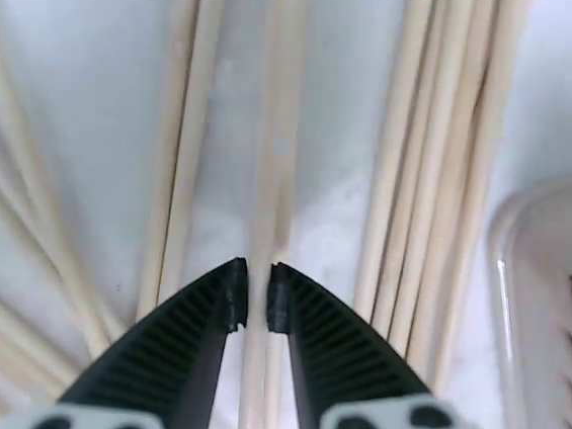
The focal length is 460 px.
If you stretched a string from the basket at column 547, row 312 straight to the point at column 259, row 389, how long would it be (centimeters)? Tell me briefly.
Answer: Around 9.0 cm, point to point.
If you stretched a string from the point at column 263, row 191 straight to the point at column 333, row 176, how long would it be (centimeters)? Tell me briefly.
Answer: Around 2.1 cm, point to point.
If you stretched a string from the point at column 179, row 336 straight to the point at column 141, row 392, how long would it be (centimeters)? Tell me briefly.
Answer: Around 1.7 cm, point to point.
If you stretched a string from the point at column 17, row 164 straight to the point at column 459, row 23, how long would it be (centimeters)? Tell me briefly.
Answer: Around 12.1 cm, point to point.
please estimate depth for the point at column 259, row 389
I need it in centimeters. Tell me briefly.
Answer: Maybe 14.8 cm.
